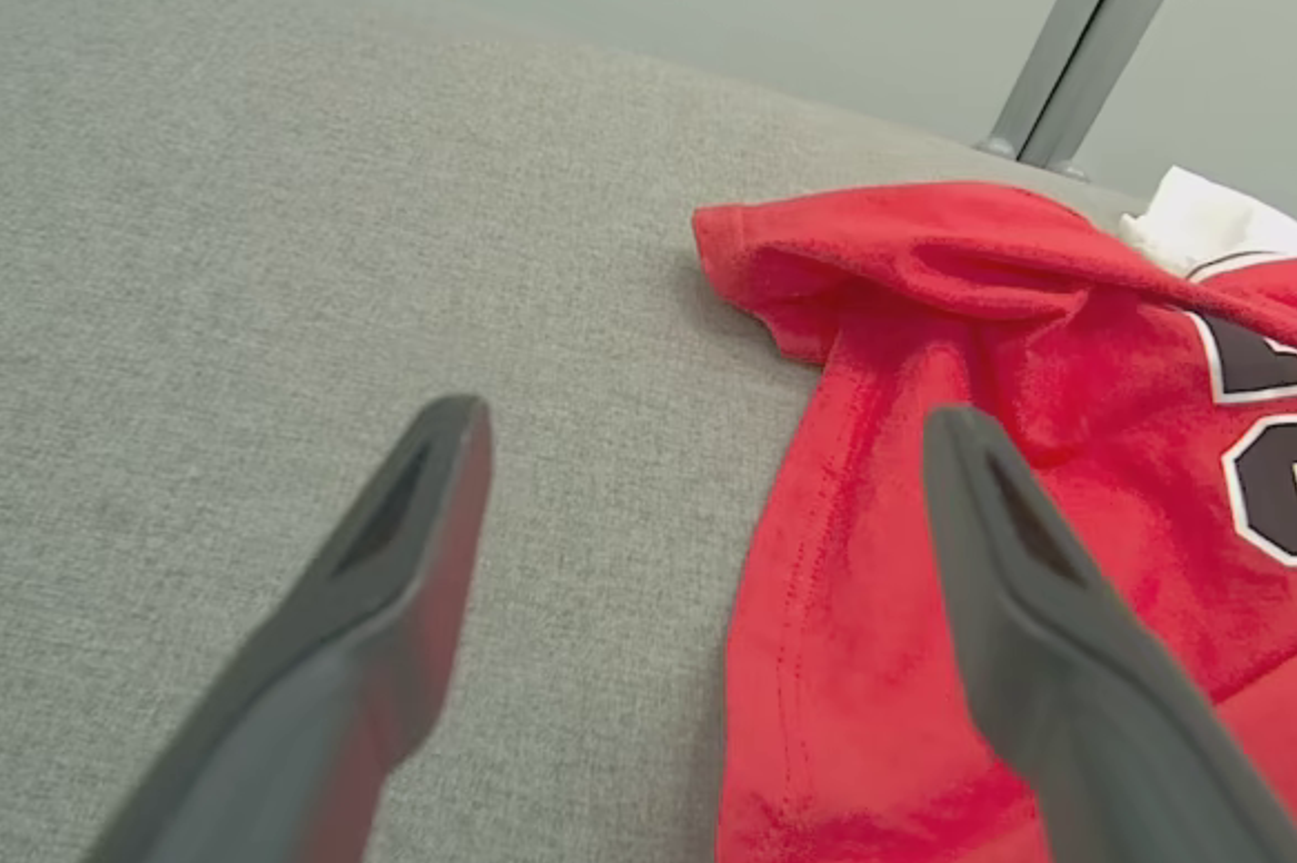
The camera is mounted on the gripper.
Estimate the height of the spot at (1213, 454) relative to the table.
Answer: about 2.5 cm
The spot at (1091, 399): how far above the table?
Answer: about 2.2 cm
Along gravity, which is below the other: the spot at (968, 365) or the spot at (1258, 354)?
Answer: the spot at (968, 365)
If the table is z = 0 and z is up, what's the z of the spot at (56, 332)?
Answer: about 0.0 cm
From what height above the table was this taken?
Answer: about 20.3 cm
